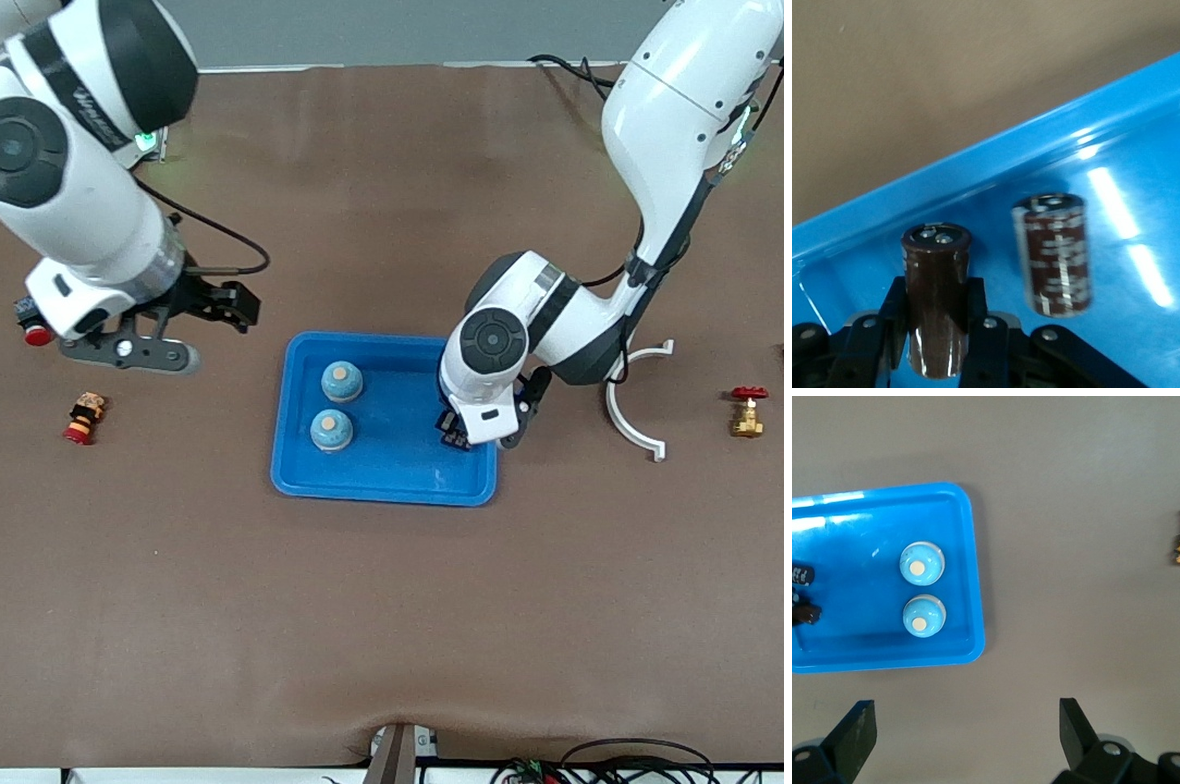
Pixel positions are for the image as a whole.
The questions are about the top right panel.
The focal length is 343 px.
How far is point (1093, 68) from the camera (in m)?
0.145
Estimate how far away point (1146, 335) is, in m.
0.169
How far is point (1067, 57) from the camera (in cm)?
14.5
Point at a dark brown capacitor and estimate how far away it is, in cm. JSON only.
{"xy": [937, 256], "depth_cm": 12.9}
